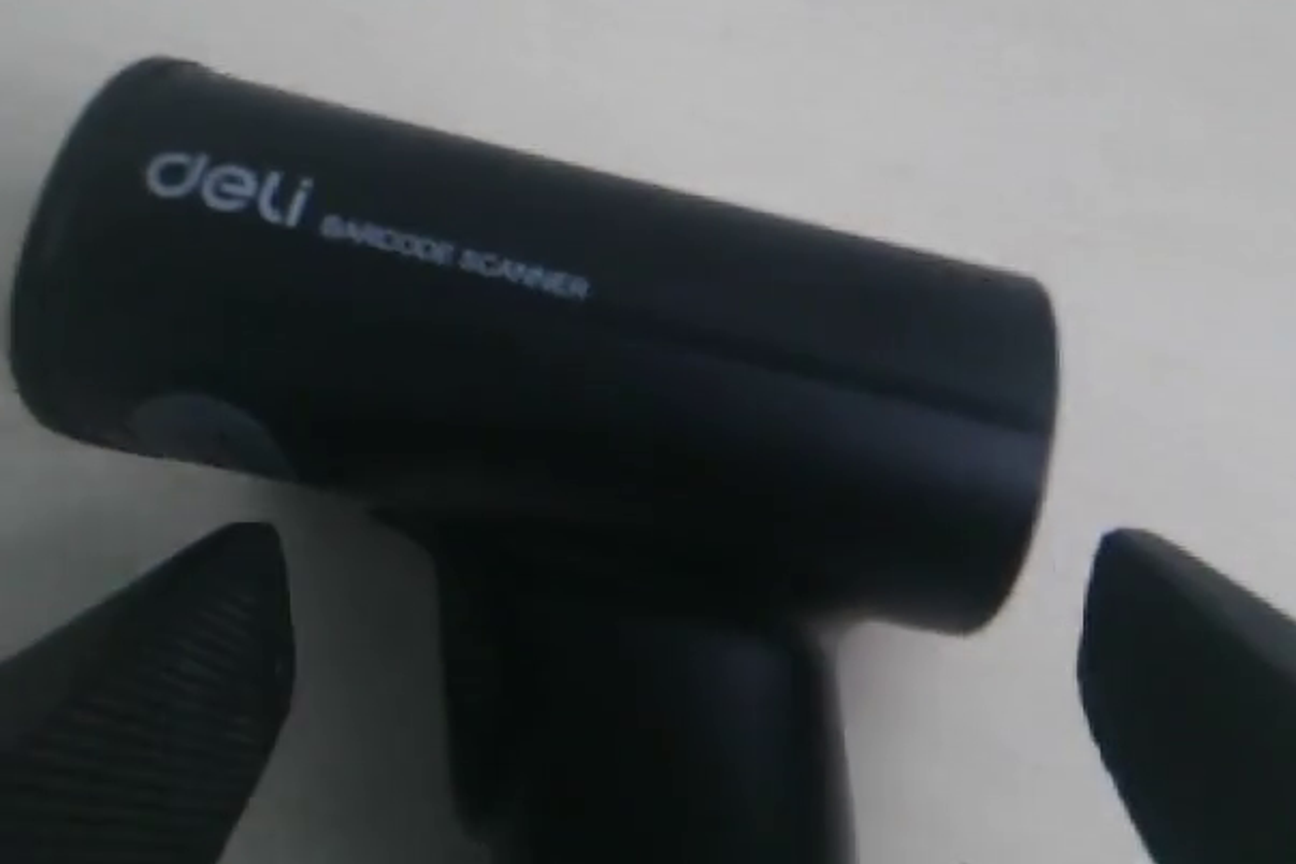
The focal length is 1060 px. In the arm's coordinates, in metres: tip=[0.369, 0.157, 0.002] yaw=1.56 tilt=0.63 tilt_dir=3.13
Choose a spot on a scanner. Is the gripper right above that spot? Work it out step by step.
Scanner: at (540, 353)
Spot straight below the gripper: (680, 589)
Gap right in the image ≈ -0.013 m
Gap up in the image ≈ 0.019 m
Image right, in the arm's axes = (cos(yaw), sin(yaw)) = (cos(1.56), sin(1.56)) = (0.011, 1.000)
Image up, in the arm's axes = (-sin(yaw), cos(yaw)) = (-1.000, 0.011)
Move = gap right × image right + gap up × image up = -0.013 × (0.011, 1.000) + 0.019 × (-1.000, 0.011) = (-0.019, -0.013) m
New position = tip + move = (0.369, 0.157) + (-0.019, -0.013) = (0.350, 0.144) m
Length of the move = √((-0.019)² + (-0.013)²) = 0.023 m
Lined up (within 0.02 m)? 0.023 ≥ 0.02, so no
